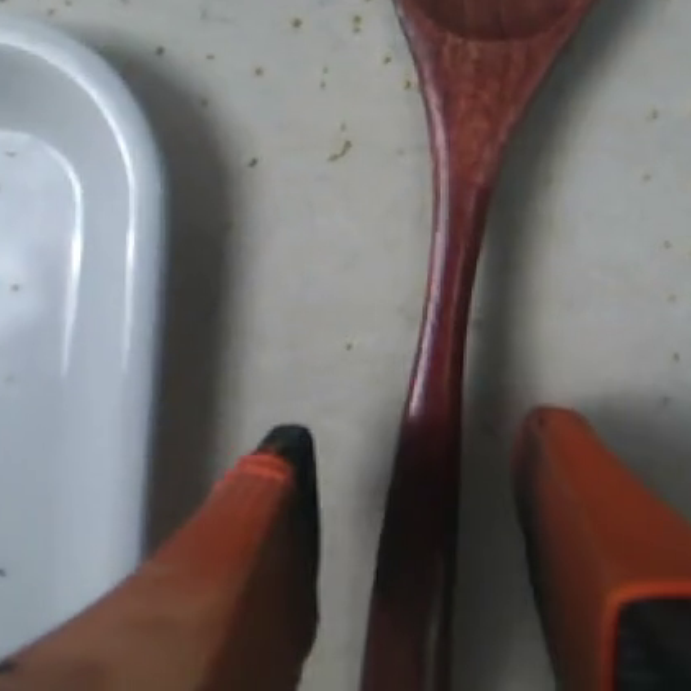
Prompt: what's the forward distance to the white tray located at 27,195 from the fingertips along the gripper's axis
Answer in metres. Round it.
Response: 0.03

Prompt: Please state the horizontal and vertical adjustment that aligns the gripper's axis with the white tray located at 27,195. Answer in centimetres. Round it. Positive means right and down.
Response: -7, -4

